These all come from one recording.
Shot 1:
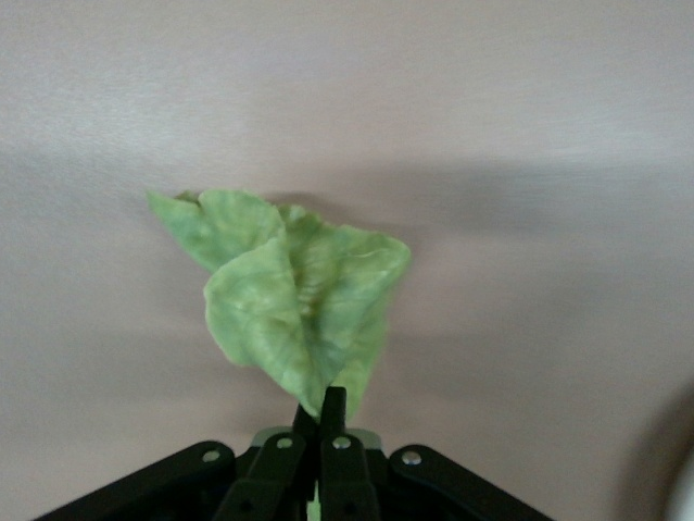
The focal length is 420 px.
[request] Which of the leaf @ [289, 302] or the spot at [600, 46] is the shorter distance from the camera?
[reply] the leaf @ [289, 302]
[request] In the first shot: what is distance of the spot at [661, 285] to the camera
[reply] around 0.204 m
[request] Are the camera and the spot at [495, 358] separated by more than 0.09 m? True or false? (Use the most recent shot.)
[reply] true
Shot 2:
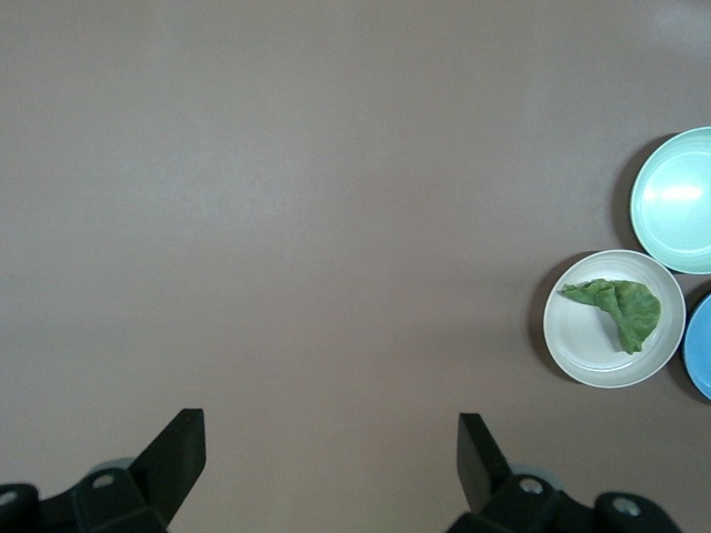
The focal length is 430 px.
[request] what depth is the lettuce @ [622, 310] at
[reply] around 0.600 m
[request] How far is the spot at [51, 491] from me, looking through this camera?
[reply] around 0.664 m
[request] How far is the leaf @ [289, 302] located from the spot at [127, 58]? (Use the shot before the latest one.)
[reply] around 0.124 m
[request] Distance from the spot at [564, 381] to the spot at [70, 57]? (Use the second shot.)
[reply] around 0.846 m
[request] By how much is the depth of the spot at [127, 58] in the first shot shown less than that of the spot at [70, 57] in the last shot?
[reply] 0.423 m
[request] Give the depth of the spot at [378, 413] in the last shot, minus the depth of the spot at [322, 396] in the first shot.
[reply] 0.496 m
